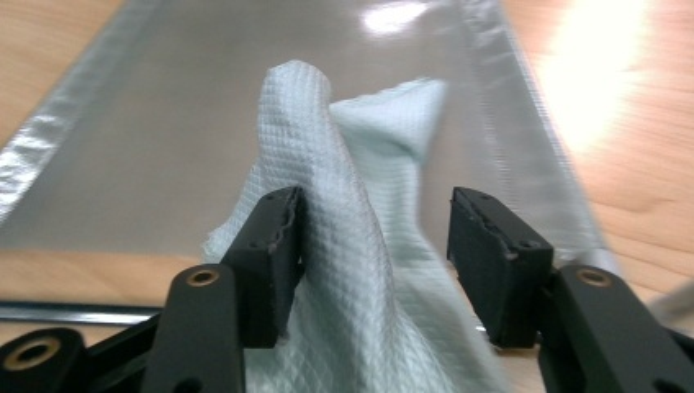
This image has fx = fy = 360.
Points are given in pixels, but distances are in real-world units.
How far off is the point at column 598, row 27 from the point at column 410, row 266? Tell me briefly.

Somewhere around 8.7 inches.

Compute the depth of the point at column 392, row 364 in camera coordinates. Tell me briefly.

Its depth is about 3.0 inches.

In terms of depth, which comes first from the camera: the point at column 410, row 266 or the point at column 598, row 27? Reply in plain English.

The point at column 410, row 266, by the look of it.

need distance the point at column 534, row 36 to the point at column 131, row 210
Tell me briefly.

My estimate is 9.7 inches.

